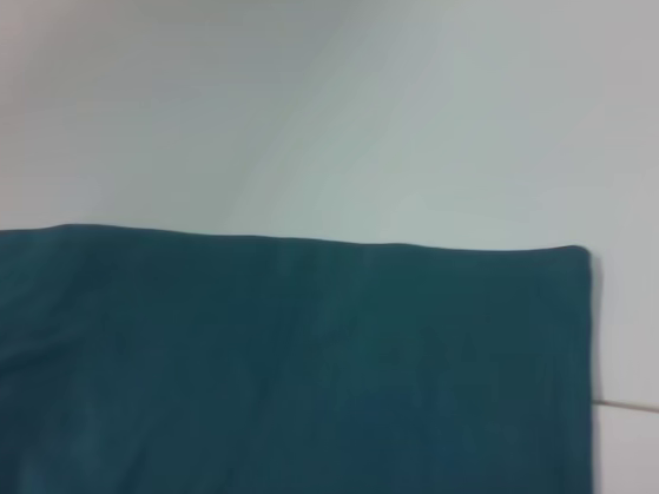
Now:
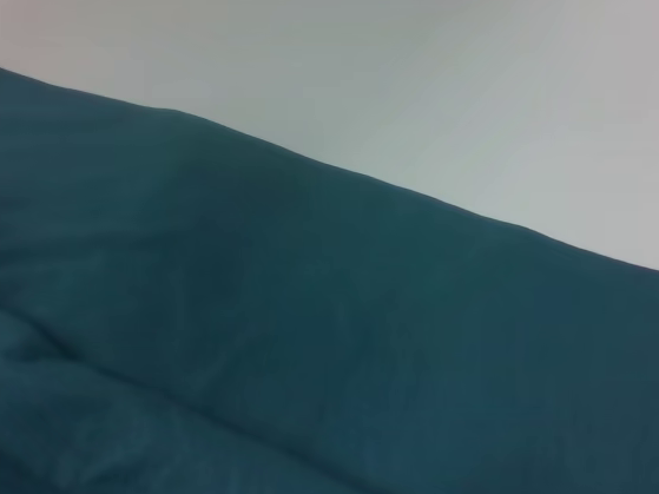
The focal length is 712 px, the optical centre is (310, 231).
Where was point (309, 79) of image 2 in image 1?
[190, 162]
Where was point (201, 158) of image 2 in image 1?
[97, 261]
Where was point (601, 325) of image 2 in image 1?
[479, 312]
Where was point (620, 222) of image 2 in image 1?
[485, 213]
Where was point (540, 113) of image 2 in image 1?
[402, 136]
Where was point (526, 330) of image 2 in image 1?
[412, 336]
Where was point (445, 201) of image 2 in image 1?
[325, 238]
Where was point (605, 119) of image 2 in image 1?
[460, 125]
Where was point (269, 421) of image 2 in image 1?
[185, 489]
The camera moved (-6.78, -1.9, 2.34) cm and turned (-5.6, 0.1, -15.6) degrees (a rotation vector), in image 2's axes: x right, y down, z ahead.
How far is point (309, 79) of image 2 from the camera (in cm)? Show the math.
Same point in image 1: (190, 162)
Lens distortion: small
With the camera's turn undone = (190, 162) rotated by (5.6, -0.1, 15.6) degrees = (220, 61)
Parallax in x = 220 − 309 = -89 px
Pixels from centre = 220 − 310 = -90 px
Depth = (focal length × move right − pixels from centre × move ahead) ÷ parallax = (712 × (-6.78) − (-90) × 2.34) ÷ (-89) = (-4827.36 − (-210.6)) ÷ (-89) = -4616.76 ÷ (-89) = 51.9 cm
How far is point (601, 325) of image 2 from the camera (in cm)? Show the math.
Same point in image 1: (479, 312)
Lens distortion: small
With the camera's turn undone = (479, 312) rotated by (5.6, -0.1, 15.6) degrees = (458, 285)
Parallax in x = 458 − 601 = -143 px
Pixels from centre = 458 − 310 = 148 px
Depth = (focal length × move right − pixels from centre × move ahead) ÷ parallax = (712 × (-6.78) − 148 × 2.34) ÷ (-143) = (-4827.36 − 346.32) ÷ (-143) = -5173.68 ÷ (-143) = 36.2 cm
